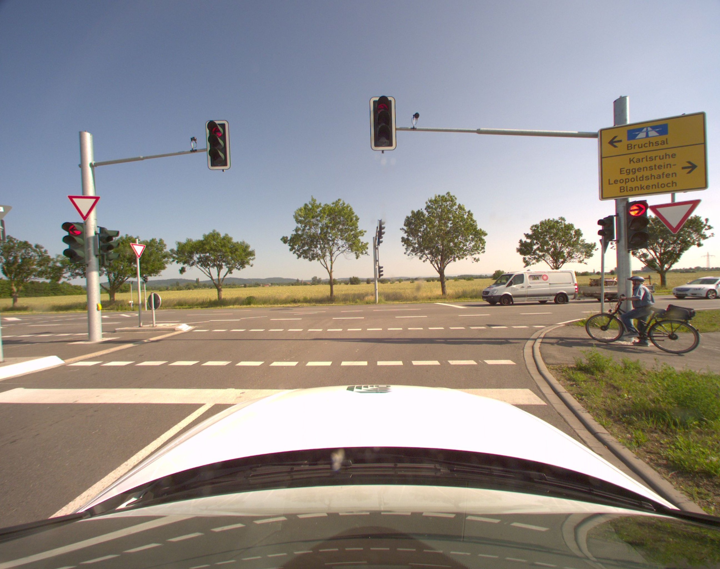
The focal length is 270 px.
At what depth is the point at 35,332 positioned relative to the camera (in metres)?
10.6

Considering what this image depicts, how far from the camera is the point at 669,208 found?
252 inches

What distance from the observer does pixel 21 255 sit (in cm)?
3770

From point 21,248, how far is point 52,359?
48950 mm

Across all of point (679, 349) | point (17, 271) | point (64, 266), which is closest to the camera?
point (679, 349)

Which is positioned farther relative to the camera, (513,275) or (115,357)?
(513,275)

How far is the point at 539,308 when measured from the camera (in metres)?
14.8

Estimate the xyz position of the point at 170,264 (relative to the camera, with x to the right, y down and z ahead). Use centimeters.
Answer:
(-2797, -262, 3876)

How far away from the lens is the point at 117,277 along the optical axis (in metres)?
34.9

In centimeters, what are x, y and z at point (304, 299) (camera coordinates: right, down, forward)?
(-741, 205, 3321)

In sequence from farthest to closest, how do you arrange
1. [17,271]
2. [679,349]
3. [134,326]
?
[17,271] → [134,326] → [679,349]

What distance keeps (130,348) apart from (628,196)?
1287cm

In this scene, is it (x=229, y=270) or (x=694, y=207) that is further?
(x=229, y=270)

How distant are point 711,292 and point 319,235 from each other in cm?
3258

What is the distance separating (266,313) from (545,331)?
1432 centimetres

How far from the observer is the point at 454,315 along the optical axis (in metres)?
12.8

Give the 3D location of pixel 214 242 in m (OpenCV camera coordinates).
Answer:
(-19.41, -5.14, 34.64)

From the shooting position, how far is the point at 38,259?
37.1 meters

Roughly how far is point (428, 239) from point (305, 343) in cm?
2629

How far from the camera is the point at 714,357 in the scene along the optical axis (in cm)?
547

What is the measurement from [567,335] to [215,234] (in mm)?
35182

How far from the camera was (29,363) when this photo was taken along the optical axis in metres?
5.15
